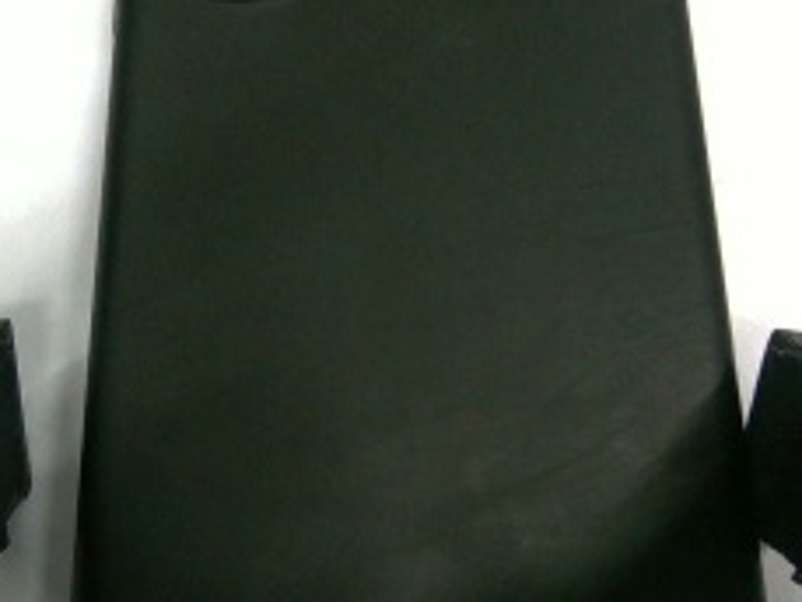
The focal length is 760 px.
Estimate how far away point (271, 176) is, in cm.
11.4
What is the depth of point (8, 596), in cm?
9.7
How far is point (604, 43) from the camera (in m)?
0.120
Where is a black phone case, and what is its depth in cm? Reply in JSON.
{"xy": [418, 551], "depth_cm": 8.8}
